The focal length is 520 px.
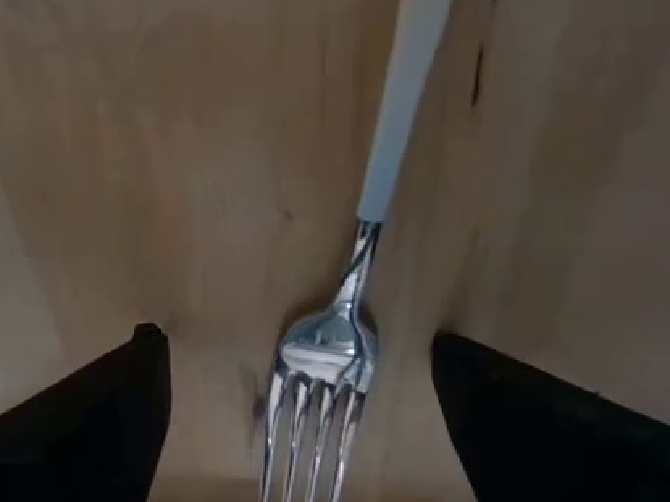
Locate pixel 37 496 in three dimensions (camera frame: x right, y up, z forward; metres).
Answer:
(-0.030, -0.025, 0.049)

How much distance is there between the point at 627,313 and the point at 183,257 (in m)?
0.094

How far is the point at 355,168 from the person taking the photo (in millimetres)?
96

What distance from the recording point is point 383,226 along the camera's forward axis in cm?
10.3

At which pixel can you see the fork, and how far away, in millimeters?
(330, 409), 127 millimeters

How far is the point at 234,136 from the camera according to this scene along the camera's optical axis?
0.299 ft

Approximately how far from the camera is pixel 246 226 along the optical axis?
10.1cm

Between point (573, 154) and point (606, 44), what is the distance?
18mm

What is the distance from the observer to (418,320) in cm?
11.6

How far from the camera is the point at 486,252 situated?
0.108m

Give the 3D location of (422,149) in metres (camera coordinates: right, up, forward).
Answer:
(0.015, 0.018, 0.095)

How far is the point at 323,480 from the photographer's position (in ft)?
0.476

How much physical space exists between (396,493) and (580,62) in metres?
0.118

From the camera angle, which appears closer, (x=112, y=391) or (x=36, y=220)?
(x=112, y=391)

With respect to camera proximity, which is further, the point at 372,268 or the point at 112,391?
the point at 372,268

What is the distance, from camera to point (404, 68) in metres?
0.088

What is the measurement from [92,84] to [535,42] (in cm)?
7.2

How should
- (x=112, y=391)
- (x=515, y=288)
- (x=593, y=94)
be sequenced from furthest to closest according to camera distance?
1. (x=515, y=288)
2. (x=593, y=94)
3. (x=112, y=391)
